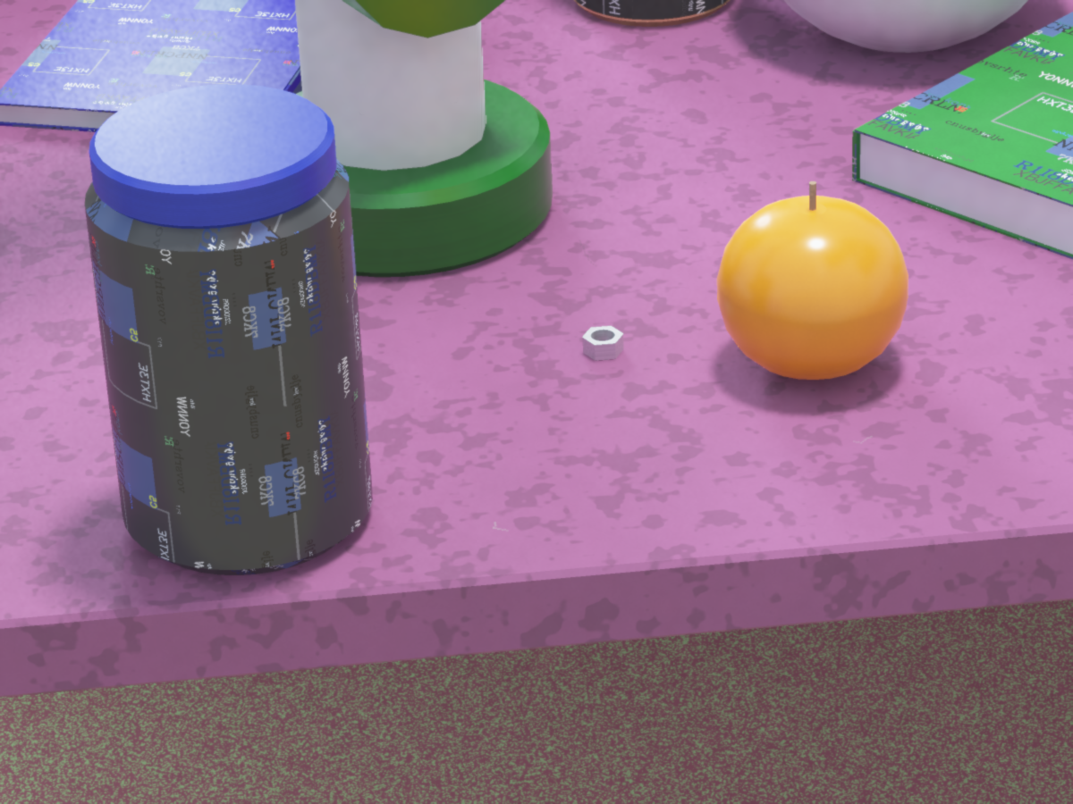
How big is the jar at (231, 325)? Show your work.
Real size ≈ 15.8 cm
Edges: (204, 86), (261, 573)
Size in pixels = √((261 - 204)² + (573 - 86)²) = 490 px
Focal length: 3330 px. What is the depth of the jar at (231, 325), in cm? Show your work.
Distance from the camera = focal length · real size / size in pixels = 3330 · 15.8 / 490 = 107.4 cm
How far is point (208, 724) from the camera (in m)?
2.36
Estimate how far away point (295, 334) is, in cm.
104.2
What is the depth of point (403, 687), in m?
2.39
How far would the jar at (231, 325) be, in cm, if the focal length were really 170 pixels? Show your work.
Distance from the camera = focal length · real size / size in pixels = 170 · 15.8 / 490 = 5.5 cm
